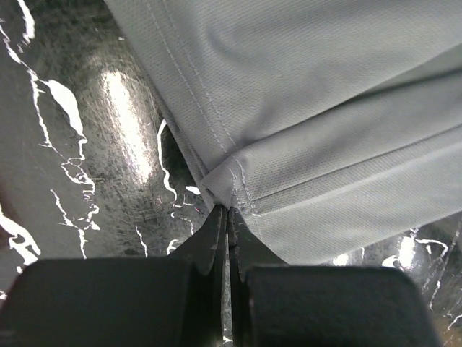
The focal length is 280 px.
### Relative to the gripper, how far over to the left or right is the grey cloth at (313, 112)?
Best guess: 4.5 centimeters to the right.

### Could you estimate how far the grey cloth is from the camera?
I'd estimate 14.9 centimeters.

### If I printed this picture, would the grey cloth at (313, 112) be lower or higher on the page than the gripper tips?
In the picture, the grey cloth at (313, 112) appears higher than the gripper tips.

